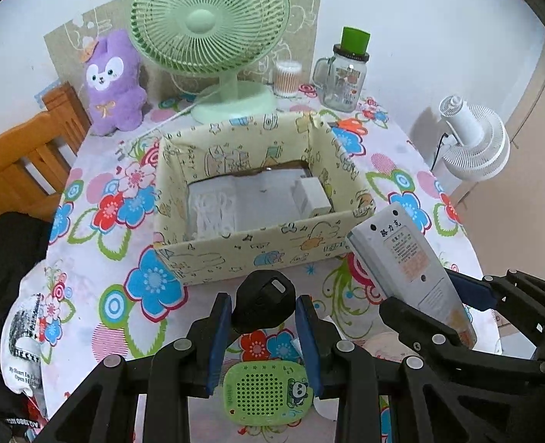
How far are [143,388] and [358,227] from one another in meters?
0.131

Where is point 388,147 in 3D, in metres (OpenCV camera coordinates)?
(0.226, -0.148, 0.407)

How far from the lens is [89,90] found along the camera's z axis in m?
0.309

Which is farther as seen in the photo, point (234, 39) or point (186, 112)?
point (186, 112)

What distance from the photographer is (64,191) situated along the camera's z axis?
31.5cm

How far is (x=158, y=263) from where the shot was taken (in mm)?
262

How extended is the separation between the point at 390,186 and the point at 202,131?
292mm

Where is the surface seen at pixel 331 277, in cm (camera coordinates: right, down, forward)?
(7.0, 6.5, 26.7)

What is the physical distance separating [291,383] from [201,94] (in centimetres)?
51.1

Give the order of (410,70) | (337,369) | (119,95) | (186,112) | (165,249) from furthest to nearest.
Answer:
(410,70), (186,112), (119,95), (165,249), (337,369)

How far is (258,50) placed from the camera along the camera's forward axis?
271mm

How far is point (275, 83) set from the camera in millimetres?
458

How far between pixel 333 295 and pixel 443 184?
126.7cm

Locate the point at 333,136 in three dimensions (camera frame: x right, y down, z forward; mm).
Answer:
(70, -97, 252)

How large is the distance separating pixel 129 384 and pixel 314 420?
0.218 m

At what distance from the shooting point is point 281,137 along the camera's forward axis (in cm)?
28.6

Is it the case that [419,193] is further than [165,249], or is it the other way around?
[419,193]

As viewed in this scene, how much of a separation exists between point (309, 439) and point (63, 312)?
0.348 meters

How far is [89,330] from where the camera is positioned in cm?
20.6

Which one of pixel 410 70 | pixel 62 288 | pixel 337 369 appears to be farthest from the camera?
pixel 410 70

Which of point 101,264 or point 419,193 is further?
point 419,193

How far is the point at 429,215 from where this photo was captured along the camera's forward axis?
328mm

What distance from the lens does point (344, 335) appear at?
0.759 feet
